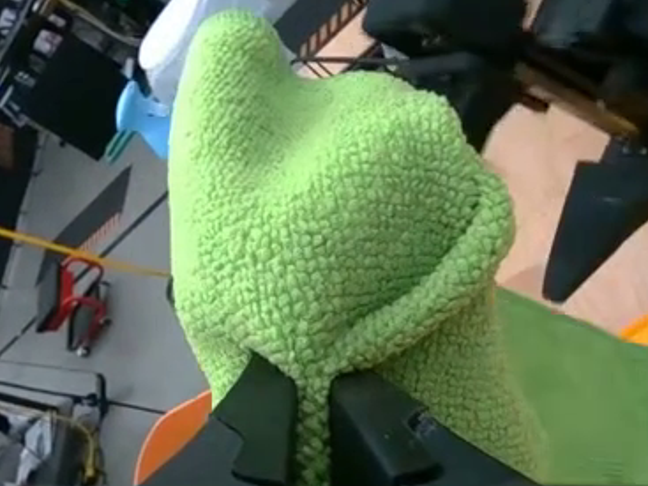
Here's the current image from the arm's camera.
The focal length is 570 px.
- measured depth of pixel [52, 315]: 3.3 metres
- pixel [124, 27] z distance from camera: 4.7 metres
- pixel [615, 193] vs pixel [73, 89] farther: pixel [73, 89]
- pixel [170, 359] farther than pixel [585, 209] by: 2.2 metres
